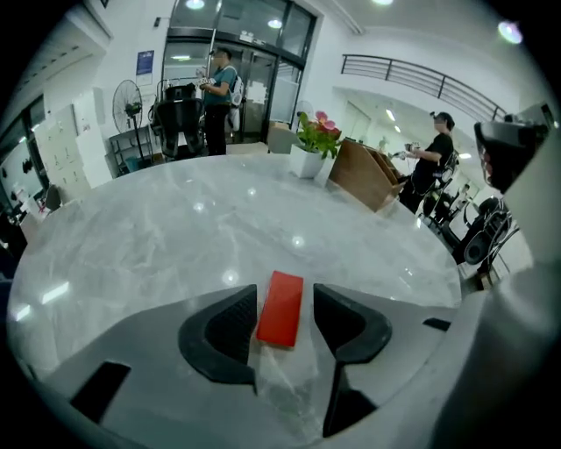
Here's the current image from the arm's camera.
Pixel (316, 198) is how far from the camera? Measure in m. Estimated at 0.262 metres.
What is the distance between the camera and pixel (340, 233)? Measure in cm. That's 20.1 centimetres.
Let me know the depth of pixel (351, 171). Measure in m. Close to 0.294 metres.
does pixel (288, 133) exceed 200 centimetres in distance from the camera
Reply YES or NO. NO
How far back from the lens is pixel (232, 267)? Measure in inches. 5.1 inches.
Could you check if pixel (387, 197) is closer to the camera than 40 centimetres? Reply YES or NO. YES
